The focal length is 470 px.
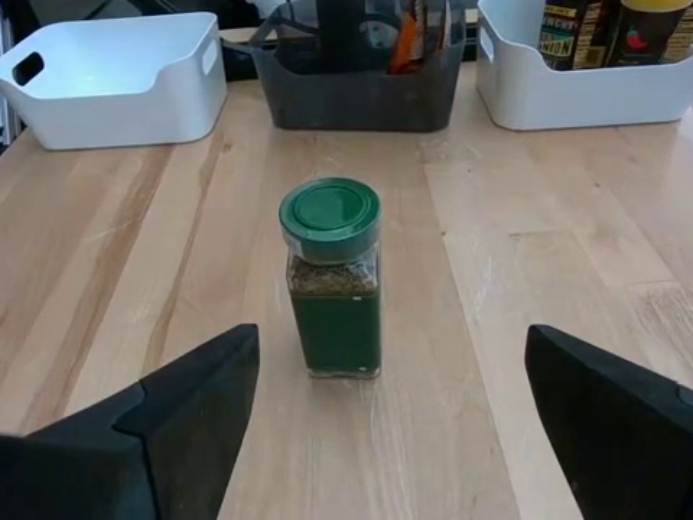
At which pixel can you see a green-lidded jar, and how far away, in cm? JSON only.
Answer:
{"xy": [329, 275], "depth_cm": 20.6}

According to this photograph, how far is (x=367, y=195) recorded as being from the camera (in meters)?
0.208

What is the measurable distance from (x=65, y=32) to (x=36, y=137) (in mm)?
133

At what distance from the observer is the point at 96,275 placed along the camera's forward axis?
0.338 metres

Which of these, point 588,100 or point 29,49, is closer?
point 588,100

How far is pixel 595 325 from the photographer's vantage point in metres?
0.277

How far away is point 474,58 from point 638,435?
56.9 centimetres

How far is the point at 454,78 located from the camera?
420 millimetres

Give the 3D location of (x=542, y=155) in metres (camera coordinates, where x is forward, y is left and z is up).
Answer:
(0.408, -0.171, 0.091)

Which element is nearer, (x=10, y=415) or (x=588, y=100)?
(x=10, y=415)

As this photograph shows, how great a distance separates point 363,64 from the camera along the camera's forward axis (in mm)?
439

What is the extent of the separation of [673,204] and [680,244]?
0.153ft

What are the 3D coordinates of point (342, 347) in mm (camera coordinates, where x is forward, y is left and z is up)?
(242, 2, -45)

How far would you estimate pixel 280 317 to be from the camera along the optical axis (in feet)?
0.980

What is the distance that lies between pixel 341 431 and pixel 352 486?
0.028 metres

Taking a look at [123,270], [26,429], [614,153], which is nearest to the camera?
[26,429]

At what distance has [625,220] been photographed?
34.0 cm

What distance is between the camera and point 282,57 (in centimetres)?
45.4
